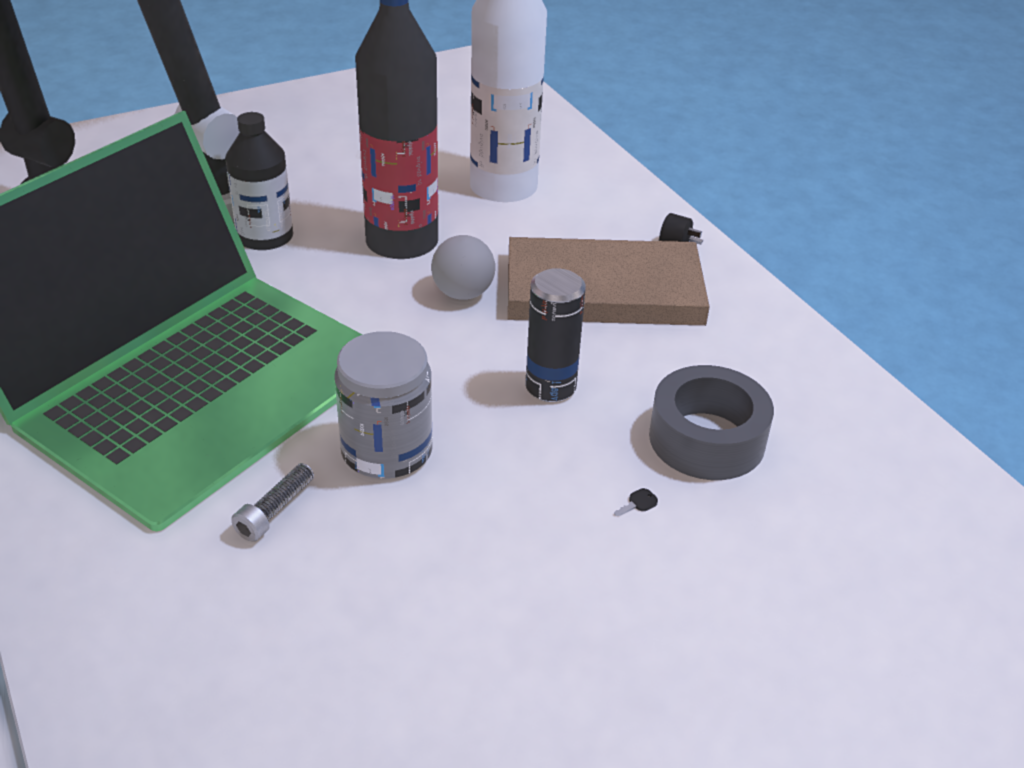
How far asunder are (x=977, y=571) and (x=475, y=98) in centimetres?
78.2

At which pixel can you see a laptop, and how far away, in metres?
(149,328), 1.224 metres

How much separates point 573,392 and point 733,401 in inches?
6.33

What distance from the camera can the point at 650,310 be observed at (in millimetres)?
1282

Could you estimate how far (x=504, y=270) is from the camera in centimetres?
136.5

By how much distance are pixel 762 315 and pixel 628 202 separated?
269mm

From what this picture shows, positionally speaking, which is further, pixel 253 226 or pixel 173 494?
pixel 253 226

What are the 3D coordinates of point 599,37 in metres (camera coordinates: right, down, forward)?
(0.269, -1.064, 3.584)

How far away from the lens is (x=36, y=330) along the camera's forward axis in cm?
113.5

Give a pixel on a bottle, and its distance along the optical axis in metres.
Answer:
[259, 186], 1.325 metres

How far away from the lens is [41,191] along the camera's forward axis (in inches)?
44.49

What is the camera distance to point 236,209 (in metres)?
1.355

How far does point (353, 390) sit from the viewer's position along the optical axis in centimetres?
103.4

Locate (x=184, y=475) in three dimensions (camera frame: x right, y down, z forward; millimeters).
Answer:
(-302, 84, 1076)

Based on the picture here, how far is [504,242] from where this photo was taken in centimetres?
141.0

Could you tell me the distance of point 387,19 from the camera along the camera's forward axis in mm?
1213

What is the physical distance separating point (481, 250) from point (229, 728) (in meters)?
0.594

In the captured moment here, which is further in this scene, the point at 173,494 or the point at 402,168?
the point at 402,168

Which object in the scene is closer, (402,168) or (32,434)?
(32,434)
